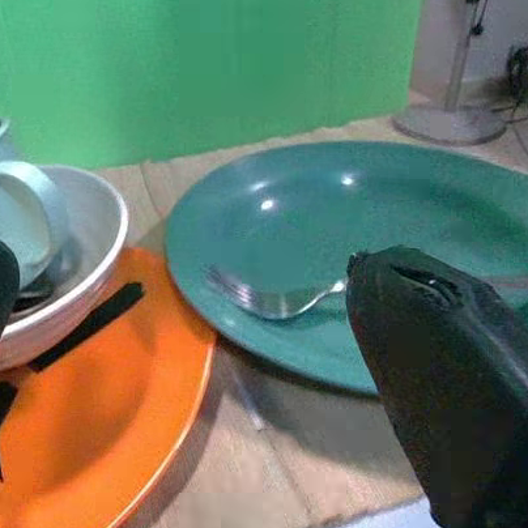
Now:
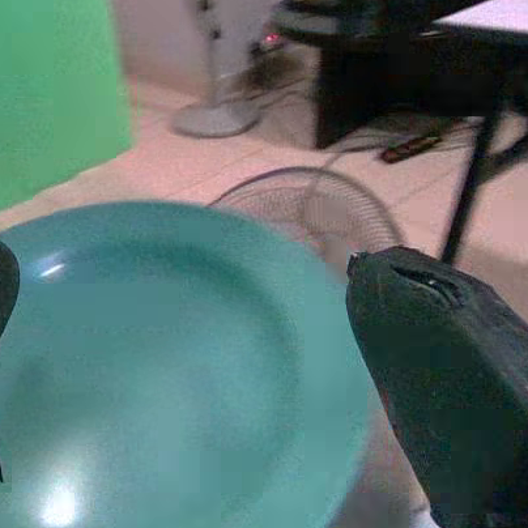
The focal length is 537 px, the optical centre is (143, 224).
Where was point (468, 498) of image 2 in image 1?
on the gripper
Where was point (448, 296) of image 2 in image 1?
on the gripper
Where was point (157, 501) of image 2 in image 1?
hidden
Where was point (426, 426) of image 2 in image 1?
on the gripper
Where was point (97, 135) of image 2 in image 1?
[378, 91]
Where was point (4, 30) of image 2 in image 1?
out of view
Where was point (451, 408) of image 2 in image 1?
on the gripper
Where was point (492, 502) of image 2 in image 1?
on the gripper
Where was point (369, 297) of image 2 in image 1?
on the gripper
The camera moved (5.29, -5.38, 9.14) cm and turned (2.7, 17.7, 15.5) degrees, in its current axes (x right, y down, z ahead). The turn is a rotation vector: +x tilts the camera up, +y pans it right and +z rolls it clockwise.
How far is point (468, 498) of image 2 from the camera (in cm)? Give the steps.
Same point in image 1: it moves with the camera, so can't triangulate
Depth by eye ≈ 6.8 cm
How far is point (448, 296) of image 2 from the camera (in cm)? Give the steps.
Same point in image 1: it moves with the camera, so can't triangulate
Depth by eye ≈ 7.7 cm
